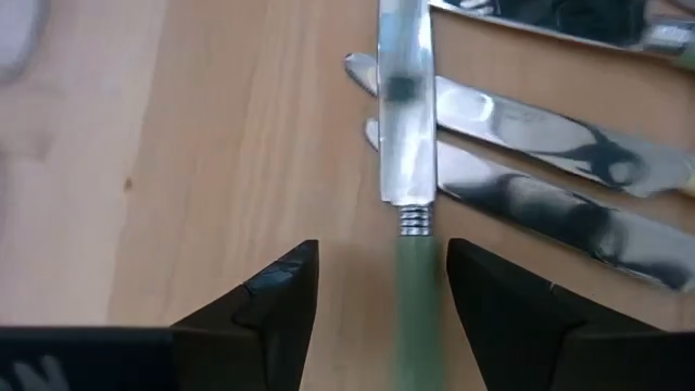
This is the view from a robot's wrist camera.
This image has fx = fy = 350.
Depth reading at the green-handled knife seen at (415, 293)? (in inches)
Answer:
4.2 inches
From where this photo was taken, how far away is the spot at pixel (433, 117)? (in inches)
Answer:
4.5 inches
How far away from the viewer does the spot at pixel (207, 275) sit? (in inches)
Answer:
5.1 inches
